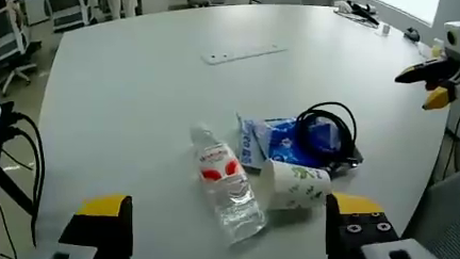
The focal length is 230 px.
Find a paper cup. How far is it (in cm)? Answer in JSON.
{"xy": [288, 185], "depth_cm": 23.7}
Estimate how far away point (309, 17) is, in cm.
117.3
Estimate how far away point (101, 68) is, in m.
0.54
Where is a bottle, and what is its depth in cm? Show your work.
Pixel: (224, 176)
Opposite edges: (205, 189), (244, 171)
Size in the image = √((244 − 205)² + (189 − 171)²) = 43 px
Physical size ≈ 5.1 cm
Depth = focal length × physical size / size in the image = 230 × 5.1 / 43 = 27.3 cm
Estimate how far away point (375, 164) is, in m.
0.34
